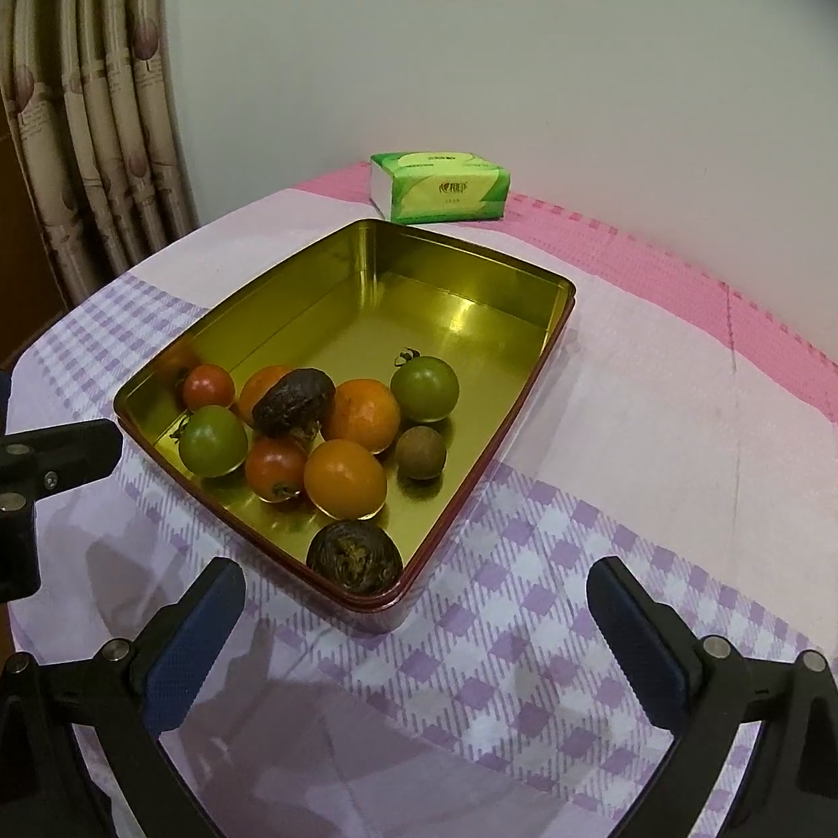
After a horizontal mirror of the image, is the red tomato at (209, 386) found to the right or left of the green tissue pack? right
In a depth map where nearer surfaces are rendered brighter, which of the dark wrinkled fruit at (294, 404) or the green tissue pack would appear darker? the green tissue pack
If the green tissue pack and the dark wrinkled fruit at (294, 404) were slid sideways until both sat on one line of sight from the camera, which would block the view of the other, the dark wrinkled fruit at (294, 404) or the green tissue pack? the dark wrinkled fruit
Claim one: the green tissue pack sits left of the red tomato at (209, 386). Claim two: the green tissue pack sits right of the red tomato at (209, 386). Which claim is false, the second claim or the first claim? the first claim
